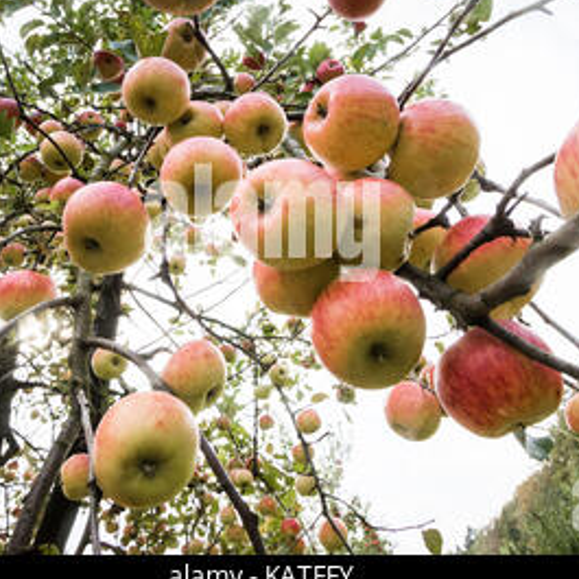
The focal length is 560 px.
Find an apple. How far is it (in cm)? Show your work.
Pixel: (497, 383)
Opposite edges: (438, 372), (560, 394)
Apparent span = √((560 − 438)² + (394 − 372)²) = 124 px
Actual span ≈ 7.3 cm
Distance from the camera = focal length × actual span / apparent span = 560 × 7.3 / 124 = 33.0 cm
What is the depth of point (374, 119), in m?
0.35
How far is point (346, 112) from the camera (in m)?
0.35
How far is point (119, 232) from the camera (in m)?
0.45
